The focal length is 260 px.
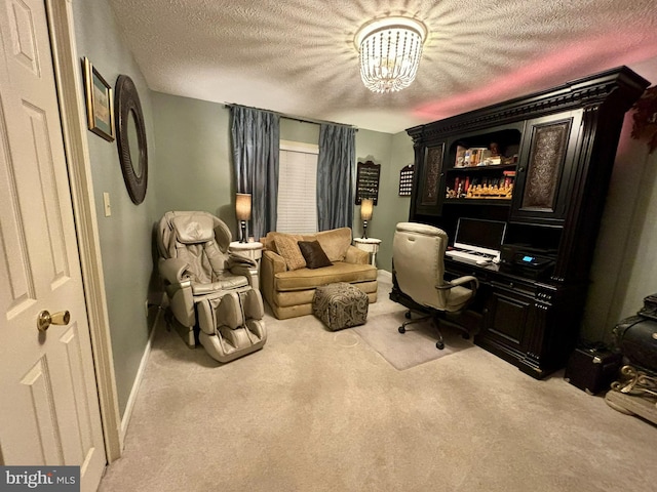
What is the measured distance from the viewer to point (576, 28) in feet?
5.26

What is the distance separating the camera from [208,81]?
261 cm

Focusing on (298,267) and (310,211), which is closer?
(298,267)

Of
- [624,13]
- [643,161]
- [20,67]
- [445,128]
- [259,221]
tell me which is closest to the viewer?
[20,67]

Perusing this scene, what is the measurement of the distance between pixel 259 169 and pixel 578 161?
311cm

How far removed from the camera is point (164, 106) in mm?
2979

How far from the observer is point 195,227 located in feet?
9.01

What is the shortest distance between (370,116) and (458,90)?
3.64ft

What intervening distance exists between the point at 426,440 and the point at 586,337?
189cm

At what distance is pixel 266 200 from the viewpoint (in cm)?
355

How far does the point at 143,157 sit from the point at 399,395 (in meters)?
2.76

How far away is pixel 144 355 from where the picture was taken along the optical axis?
2039 mm

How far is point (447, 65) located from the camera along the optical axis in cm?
211

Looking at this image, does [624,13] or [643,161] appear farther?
[643,161]

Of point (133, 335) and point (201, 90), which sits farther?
point (201, 90)

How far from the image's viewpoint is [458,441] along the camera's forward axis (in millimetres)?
1485

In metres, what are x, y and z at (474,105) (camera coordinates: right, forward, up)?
(1.64, 2.96, 1.58)

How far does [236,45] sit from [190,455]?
8.62 feet

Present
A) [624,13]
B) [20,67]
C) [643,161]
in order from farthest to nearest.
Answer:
1. [643,161]
2. [624,13]
3. [20,67]

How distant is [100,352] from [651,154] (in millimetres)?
3667

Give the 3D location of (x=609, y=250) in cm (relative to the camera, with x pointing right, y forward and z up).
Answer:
(228, 215, -4)

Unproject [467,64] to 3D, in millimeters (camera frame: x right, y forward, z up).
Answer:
(1097, 2086, 1437)

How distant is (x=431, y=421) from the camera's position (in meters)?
1.61
